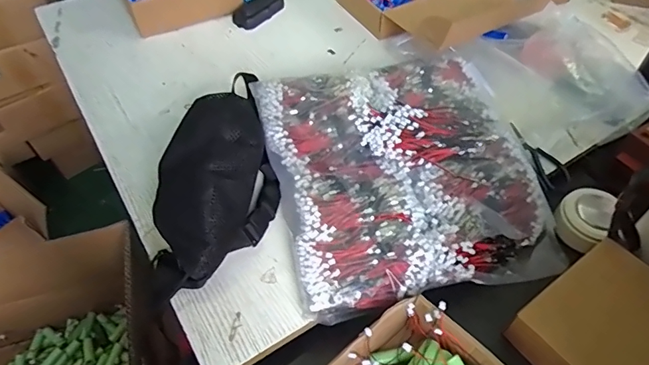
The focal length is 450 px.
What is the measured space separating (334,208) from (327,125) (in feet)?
0.446

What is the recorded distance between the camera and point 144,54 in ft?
2.594

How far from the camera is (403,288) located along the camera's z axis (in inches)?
19.08

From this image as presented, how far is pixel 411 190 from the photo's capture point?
53.2 centimetres

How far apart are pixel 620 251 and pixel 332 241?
322mm

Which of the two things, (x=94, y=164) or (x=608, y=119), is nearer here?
(x=608, y=119)

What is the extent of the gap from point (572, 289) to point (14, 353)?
854 millimetres

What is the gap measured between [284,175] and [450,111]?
9.59 inches

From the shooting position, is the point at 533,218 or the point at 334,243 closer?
the point at 334,243

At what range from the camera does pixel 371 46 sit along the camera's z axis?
81.4cm

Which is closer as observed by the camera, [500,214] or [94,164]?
[500,214]

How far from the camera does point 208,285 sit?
19.77 inches

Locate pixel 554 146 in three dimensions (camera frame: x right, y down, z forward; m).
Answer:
(0.331, -0.052, 0.649)

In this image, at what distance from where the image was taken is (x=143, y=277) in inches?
20.53

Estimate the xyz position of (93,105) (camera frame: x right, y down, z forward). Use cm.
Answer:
(-35.4, -11.8, 69.0)

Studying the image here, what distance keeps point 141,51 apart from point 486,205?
0.634 metres

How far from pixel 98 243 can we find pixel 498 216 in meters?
0.524

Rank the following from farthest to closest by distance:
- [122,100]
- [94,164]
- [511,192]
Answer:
[94,164]
[122,100]
[511,192]

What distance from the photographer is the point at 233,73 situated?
711mm

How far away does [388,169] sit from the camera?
0.547 meters

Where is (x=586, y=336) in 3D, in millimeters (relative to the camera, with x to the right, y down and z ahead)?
(261, 153, 448)

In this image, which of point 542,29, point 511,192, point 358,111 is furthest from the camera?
point 542,29

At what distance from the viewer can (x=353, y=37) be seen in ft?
2.691
